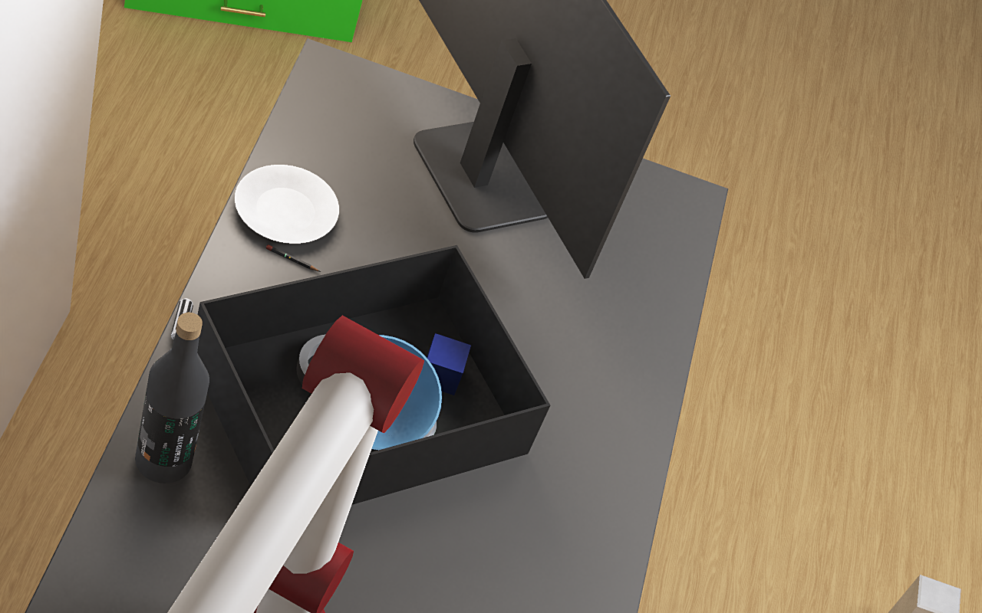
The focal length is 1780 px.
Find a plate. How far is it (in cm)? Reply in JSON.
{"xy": [287, 204], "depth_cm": 272.9}
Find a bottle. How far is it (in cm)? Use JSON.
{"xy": [173, 407], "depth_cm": 223.7}
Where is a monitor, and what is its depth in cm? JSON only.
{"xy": [545, 116], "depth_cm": 264.8}
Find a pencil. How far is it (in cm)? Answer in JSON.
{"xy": [291, 257], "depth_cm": 266.1}
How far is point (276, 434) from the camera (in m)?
2.459
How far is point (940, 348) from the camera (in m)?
4.239
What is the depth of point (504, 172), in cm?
288.0
